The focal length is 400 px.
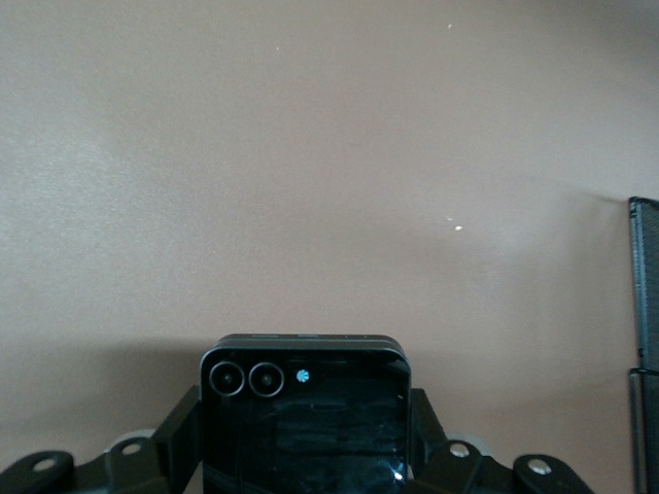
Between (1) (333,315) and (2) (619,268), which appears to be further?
(2) (619,268)

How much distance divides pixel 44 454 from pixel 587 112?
37.5 centimetres

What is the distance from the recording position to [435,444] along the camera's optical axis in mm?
115

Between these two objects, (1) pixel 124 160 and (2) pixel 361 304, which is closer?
(1) pixel 124 160

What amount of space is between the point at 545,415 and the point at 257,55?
277mm

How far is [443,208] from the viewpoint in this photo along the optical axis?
24.0 cm

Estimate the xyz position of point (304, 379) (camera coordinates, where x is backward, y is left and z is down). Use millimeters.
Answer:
(-134, 10, 43)

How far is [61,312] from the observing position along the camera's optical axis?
0.158m

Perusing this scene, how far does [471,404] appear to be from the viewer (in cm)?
23.4

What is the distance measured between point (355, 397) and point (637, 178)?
0.326m

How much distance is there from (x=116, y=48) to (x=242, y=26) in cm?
6.1

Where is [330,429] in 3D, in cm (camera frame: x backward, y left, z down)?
(-13.5, 0.1, 6.0)

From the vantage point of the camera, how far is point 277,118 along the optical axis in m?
0.203

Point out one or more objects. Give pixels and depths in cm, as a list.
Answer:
- small black phone (304, 413): 13.4 cm

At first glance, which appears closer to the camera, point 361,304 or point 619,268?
point 361,304

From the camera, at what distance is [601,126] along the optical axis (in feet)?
1.020

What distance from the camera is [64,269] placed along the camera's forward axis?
0.160 meters

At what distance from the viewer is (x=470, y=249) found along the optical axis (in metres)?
0.245
